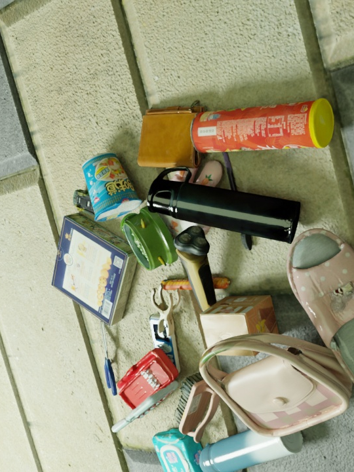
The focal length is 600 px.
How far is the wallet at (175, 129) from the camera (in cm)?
105.1
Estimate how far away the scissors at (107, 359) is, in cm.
130.7
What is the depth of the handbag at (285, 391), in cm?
96.5
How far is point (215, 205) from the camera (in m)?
0.948
